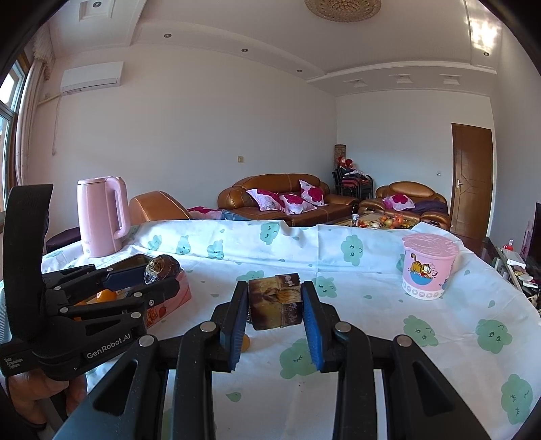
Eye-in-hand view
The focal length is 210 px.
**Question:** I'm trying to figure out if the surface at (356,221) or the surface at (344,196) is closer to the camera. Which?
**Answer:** The surface at (356,221).

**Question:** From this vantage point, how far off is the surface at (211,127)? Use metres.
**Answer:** 2.40 m.

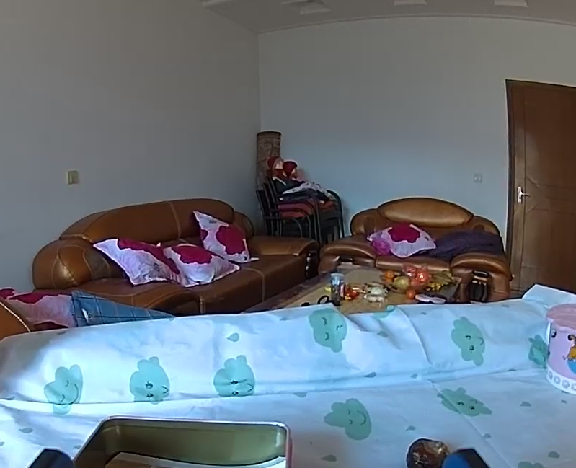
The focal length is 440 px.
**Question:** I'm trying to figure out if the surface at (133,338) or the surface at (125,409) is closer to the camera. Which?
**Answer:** The surface at (125,409).

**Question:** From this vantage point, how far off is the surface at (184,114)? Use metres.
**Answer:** 3.67 m.

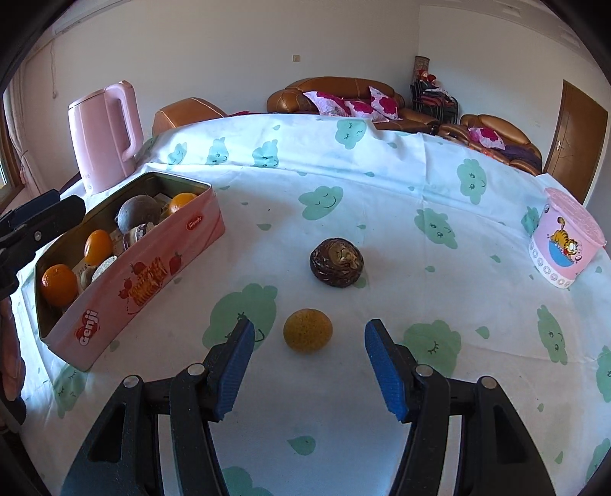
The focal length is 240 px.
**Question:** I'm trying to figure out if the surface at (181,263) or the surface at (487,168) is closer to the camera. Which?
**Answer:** The surface at (181,263).

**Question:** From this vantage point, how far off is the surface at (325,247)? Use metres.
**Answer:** 0.17 m.

